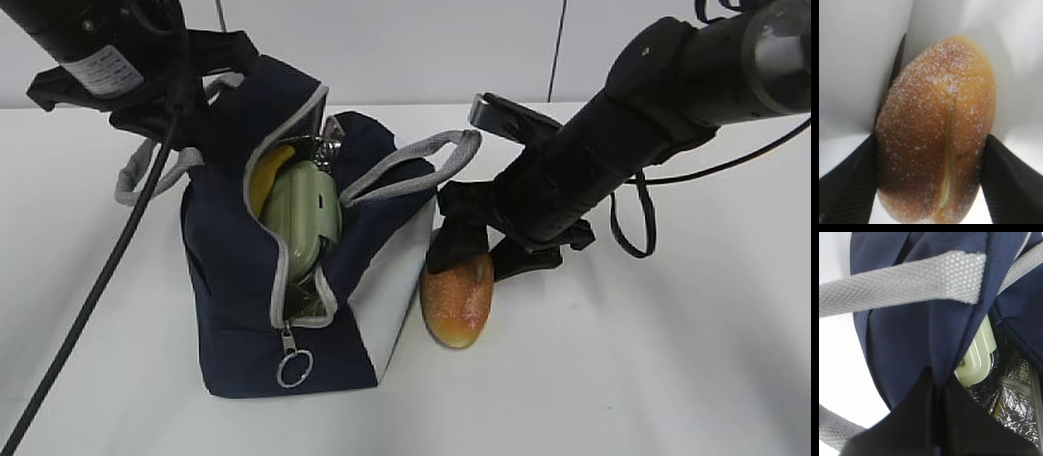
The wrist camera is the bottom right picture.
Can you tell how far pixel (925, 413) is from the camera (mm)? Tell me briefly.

Looks like 76 millimeters.

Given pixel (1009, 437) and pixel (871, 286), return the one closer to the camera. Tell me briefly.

Looks like pixel (1009, 437).

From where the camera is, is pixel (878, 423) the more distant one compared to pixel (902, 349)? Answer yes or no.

no

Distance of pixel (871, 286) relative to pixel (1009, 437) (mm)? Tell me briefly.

I'd say 74 millimeters.

